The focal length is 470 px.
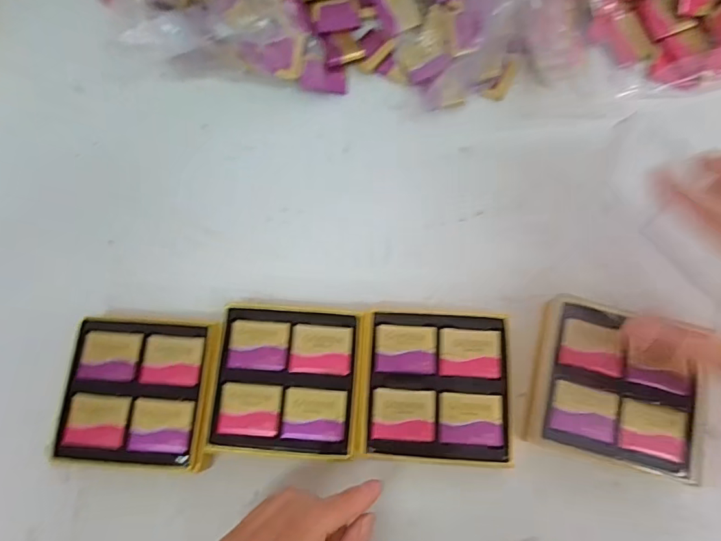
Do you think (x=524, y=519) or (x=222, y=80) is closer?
(x=524, y=519)

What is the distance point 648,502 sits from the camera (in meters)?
0.309

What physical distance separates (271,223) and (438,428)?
0.655ft

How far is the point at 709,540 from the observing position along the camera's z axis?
30.3 centimetres

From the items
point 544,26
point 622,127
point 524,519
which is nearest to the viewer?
point 524,519

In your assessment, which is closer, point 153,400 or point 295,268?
point 153,400

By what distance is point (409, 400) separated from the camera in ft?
1.008

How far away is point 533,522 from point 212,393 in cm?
22.6

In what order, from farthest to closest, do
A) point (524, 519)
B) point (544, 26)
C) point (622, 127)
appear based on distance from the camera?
point (622, 127) > point (544, 26) > point (524, 519)

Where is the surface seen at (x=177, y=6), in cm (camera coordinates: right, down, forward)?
(-16.0, -23.0, 41.4)

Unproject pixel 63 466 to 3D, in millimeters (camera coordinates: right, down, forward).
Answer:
(-203, 134, 326)

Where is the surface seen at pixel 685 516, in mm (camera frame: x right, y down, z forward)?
(213, 161, 307)

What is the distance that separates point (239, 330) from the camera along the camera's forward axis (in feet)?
1.064

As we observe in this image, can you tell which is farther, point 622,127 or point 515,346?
point 622,127

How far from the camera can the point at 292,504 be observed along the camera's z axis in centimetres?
26.2

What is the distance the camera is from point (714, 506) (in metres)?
0.305

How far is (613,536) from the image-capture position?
30.7 cm

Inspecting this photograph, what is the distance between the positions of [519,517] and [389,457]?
0.094m

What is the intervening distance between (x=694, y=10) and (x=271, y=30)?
1.132 ft

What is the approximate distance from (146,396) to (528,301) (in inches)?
10.69

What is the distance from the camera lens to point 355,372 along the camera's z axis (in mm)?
313

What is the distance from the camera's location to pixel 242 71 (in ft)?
1.299

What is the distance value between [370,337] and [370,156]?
0.158m
